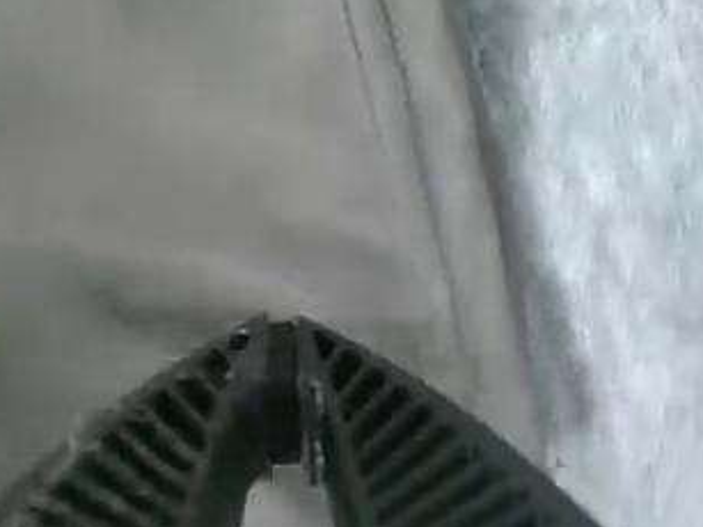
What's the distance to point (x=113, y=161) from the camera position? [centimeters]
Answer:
21.3 centimeters
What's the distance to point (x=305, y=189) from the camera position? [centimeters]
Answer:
20.8 centimeters
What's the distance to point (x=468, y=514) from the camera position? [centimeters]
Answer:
9.9 centimeters
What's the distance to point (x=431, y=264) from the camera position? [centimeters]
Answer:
21.0 centimeters
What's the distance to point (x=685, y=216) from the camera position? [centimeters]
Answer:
21.6 centimeters
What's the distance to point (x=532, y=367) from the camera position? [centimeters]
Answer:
23.1 centimeters
